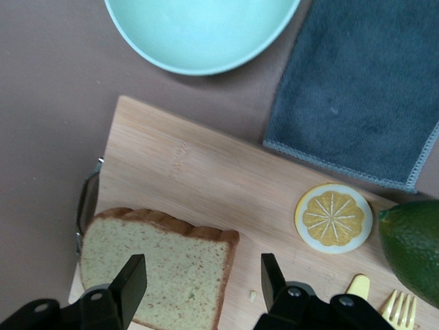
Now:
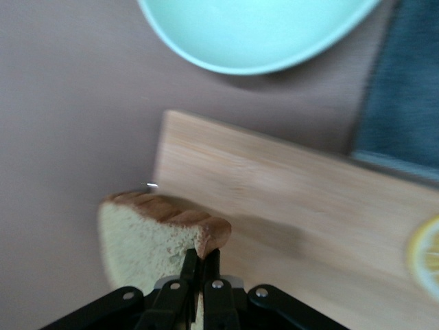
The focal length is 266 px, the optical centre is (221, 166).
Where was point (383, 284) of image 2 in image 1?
[277, 238]
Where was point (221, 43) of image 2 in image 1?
[170, 46]
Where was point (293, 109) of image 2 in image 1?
[223, 105]
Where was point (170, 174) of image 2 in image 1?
[118, 151]
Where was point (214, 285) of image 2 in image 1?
on the gripper
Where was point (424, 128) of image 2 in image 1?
[308, 128]
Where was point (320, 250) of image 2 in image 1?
[236, 214]
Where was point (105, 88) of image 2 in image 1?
[59, 67]
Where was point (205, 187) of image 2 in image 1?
[148, 162]
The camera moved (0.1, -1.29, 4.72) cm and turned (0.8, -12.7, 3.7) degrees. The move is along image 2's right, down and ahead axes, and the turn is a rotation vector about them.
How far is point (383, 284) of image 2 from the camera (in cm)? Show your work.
Match in image 1: (277, 238)
Lens distortion: small
Without the rotation = (277, 238) rotated by (-0.8, 12.7, -3.7) degrees = (348, 242)
Parallax in y = 242 − 284 = -42 px
Pixels from centre = 242 − 166 = 76 px
Depth = (focal length × move down − pixels from centre × move ahead) / parallax = (266 × (-1.29) − 76 × 4.72) / (-42) = (-343.14 − 358.72) / (-42) = -701.86 / (-42) = 16.7 cm
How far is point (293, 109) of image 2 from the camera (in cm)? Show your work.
Match in image 1: (223, 105)
Lens distortion: small
Without the rotation = (223, 105) rotated by (-0.8, 12.7, -3.7) degrees = (279, 105)
Parallax in x = 279 − 293 = -14 px
Pixels from centre = 279 − 221 = 58 px
Depth = (focal length × move right − pixels from centre × move ahead) / parallax = (266 × 0.1 − 58 × 4.72) / (-14) = (26.6 − 273.76) / (-14) = -247.16 / (-14) = 17.7 cm
